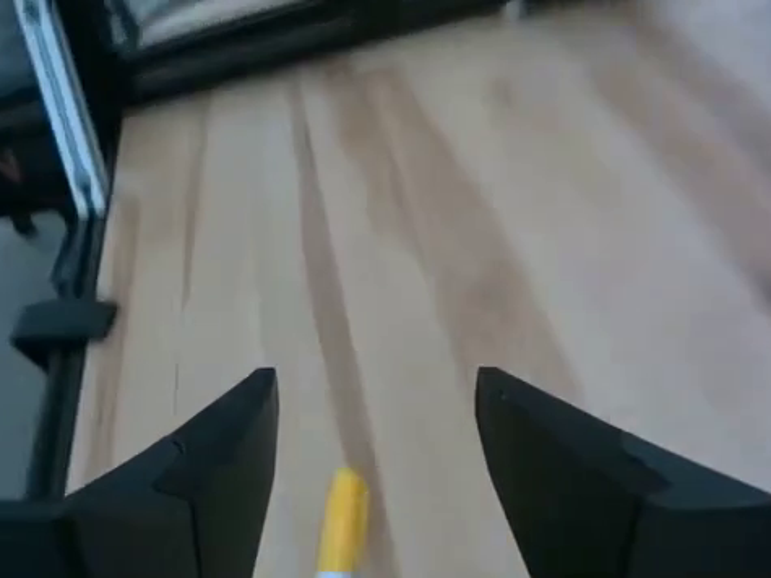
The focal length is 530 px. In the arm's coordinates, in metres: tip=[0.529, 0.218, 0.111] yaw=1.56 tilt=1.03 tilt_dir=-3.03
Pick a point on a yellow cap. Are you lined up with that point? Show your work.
Yellow cap: pixel (344, 530)
Going straight down, the gripper lands at: (412, 527)
Offset right in the image ≈ -0.025 m
Offset up in the image ≈ -0.002 m
Image right, in the arm's axes = (cos(yaw), sin(yaw)) = (cos(1.56), sin(1.56)) = (0.011, 1.000)
Image up, in the arm's axes = (-sin(yaw), cos(yaw)) = (-1.000, 0.011)
Move = offset right × image right + offset up × image up = -0.025 × (0.011, 1.000) + (-0.002) × (-1.000, 0.011) = (0.002, -0.025) m
Target = tip + move = (0.529, 0.218) + (0.002, -0.025) = (0.531, 0.193) m
Distance to move = √(0.002² + (-0.025)²) = 0.025 m
Lined up (within 0.02 m)? 0.025 ≥ 0.02, so no
